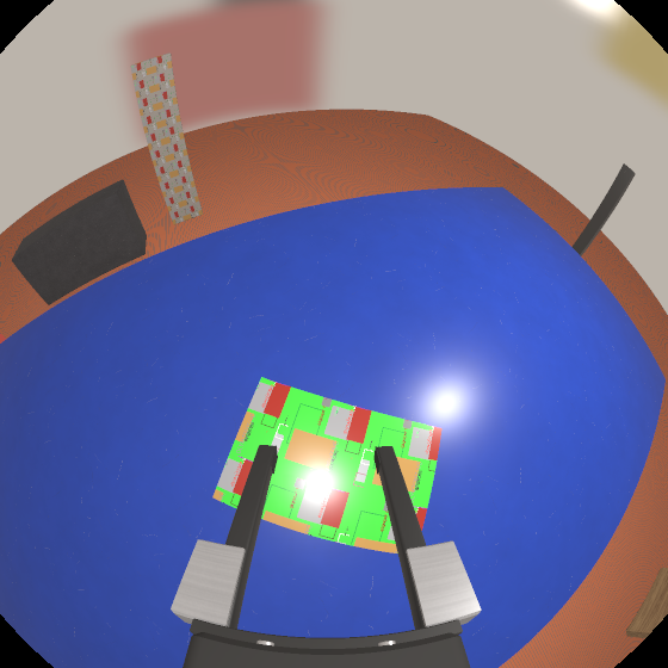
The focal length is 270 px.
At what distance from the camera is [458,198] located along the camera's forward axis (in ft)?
1.98

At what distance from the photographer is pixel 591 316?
420mm

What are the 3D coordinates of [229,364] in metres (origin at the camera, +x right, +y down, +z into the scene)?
(-0.129, 0.038, 0.317)

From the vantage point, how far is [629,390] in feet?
1.05

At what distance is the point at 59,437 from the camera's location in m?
0.23

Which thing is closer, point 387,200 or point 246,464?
point 246,464

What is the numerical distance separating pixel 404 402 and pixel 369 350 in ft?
0.26

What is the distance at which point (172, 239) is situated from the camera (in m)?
1.36

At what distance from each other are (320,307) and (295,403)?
5.66 inches

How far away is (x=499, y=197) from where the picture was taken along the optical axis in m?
0.66

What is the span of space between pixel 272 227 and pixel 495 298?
0.42m

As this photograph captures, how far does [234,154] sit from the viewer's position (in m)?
2.10

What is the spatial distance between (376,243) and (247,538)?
0.46 metres

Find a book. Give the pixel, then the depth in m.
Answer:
[329,465], 0.252 m

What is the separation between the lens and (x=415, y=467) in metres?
0.26

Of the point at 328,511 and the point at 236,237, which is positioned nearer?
the point at 328,511

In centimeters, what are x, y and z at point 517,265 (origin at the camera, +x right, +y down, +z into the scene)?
(38.9, -14.6, 47.2)

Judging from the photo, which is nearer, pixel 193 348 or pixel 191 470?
pixel 191 470
